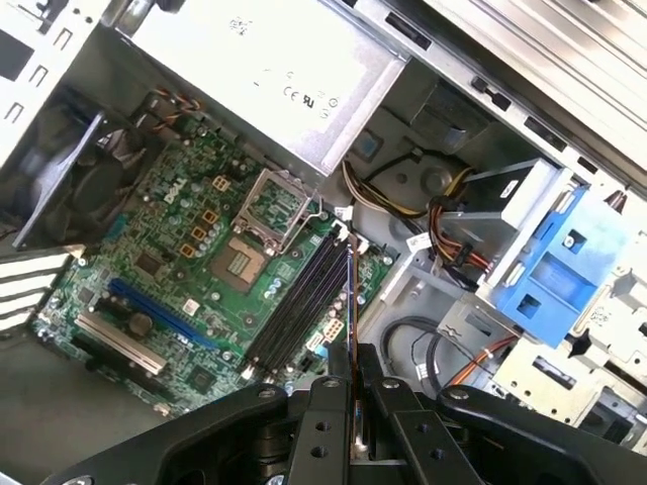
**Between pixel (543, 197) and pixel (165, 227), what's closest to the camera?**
pixel (543, 197)

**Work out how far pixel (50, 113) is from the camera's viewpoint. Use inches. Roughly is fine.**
around 8 inches

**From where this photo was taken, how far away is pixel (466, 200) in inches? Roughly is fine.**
around 12 inches

